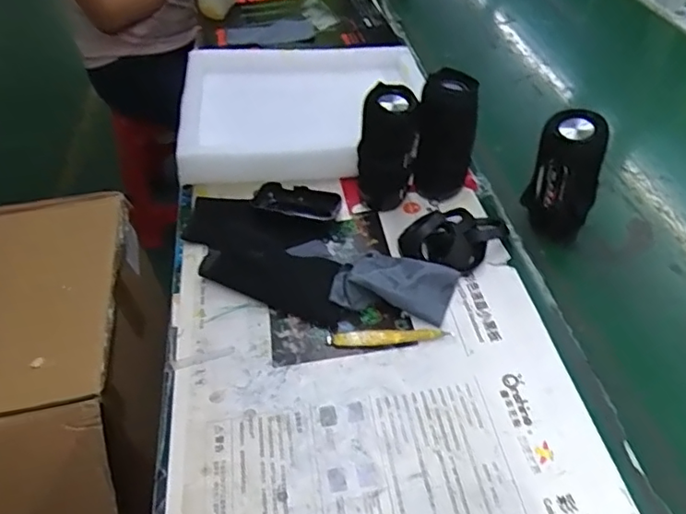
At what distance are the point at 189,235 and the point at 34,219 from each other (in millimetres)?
316

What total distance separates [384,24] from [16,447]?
0.936 meters

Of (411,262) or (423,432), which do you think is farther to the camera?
(411,262)

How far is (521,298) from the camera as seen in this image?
59.5 cm

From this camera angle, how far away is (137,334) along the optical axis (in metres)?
0.765

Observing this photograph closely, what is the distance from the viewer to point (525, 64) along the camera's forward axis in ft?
3.187

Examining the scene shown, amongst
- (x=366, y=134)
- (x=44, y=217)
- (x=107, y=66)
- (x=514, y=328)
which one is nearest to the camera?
(x=514, y=328)

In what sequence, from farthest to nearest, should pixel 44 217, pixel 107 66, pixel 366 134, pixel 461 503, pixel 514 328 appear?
pixel 107 66, pixel 44 217, pixel 366 134, pixel 514 328, pixel 461 503

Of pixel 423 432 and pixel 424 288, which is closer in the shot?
pixel 423 432

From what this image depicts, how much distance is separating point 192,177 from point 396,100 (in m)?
0.288

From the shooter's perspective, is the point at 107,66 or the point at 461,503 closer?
the point at 461,503

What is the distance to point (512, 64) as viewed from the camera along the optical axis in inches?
38.27

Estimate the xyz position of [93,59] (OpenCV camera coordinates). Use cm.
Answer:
(-66.9, -53.1, 152.8)

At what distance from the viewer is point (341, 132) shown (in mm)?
1067

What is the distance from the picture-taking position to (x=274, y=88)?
94.4 centimetres

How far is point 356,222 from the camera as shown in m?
0.704

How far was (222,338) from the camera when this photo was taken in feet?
1.915

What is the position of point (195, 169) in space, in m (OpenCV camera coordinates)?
(-0.190, -0.113, 0.730)

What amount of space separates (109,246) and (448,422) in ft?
1.691

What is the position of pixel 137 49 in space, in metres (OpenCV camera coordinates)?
(-0.514, -0.521, 1.428)

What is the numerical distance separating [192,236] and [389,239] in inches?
9.61

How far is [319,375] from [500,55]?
74.0 centimetres

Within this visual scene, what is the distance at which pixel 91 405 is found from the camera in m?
0.601
